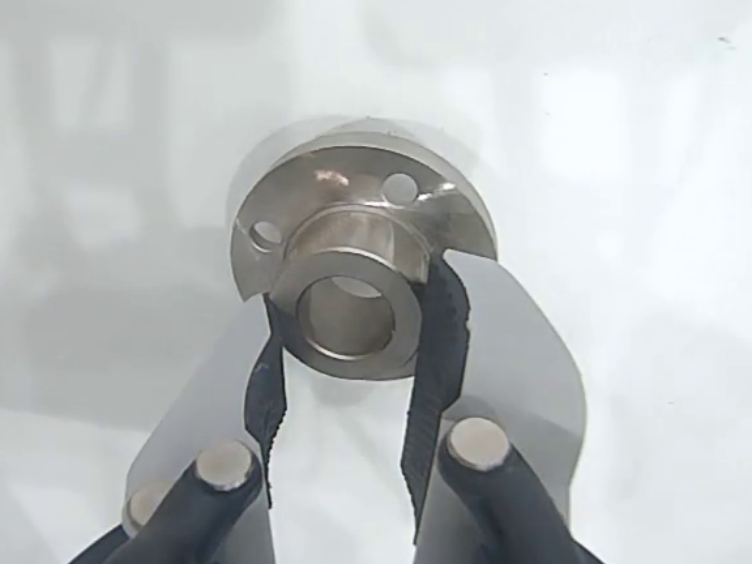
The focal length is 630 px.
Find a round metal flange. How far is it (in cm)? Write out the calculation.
Position in the image: (337, 231)
Edge pixels: (261, 178), (416, 292)
Span in pixels = sqrt((416 - 261)^2 + (292 - 178)^2) = 192 px
Actual span ≈ 3.9 cm
Depth = focal length * actual span / span in pixels = 630 * 3.9 / 192 = 12.8 cm
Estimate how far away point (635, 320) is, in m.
0.15
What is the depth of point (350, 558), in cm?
21.8
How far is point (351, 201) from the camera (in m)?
0.12
